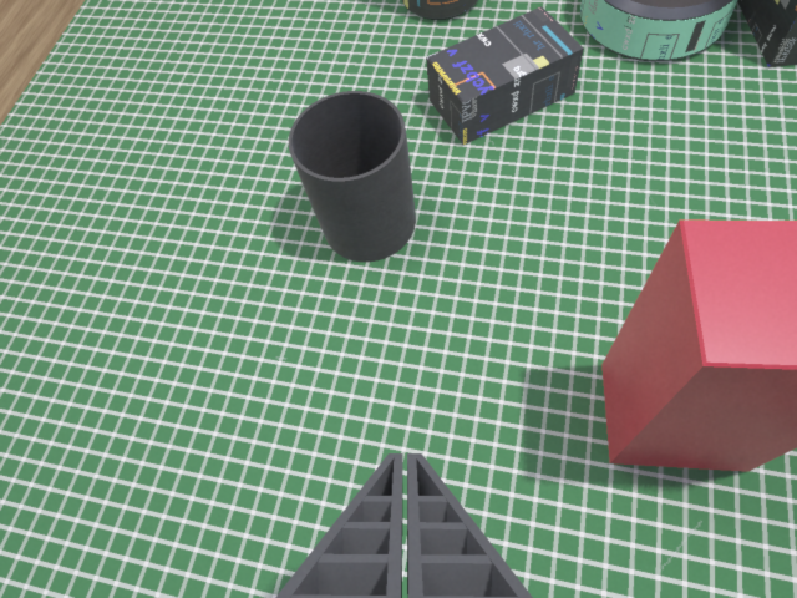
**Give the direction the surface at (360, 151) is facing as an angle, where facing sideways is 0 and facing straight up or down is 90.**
1 deg

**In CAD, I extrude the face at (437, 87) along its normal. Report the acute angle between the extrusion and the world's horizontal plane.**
0 deg

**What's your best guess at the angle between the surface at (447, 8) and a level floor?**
90 deg

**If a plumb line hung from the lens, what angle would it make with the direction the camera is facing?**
28 deg

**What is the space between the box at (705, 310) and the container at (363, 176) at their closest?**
11.1 cm

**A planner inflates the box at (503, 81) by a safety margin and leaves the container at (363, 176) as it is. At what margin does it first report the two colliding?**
4.5 cm

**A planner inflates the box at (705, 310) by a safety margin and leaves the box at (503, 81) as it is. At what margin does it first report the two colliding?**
14.4 cm

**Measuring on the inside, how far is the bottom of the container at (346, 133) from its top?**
6.0 cm

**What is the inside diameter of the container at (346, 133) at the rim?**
4.8 cm

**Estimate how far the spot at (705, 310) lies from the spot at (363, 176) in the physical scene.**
14.2 cm

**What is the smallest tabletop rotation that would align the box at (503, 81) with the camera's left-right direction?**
26 deg

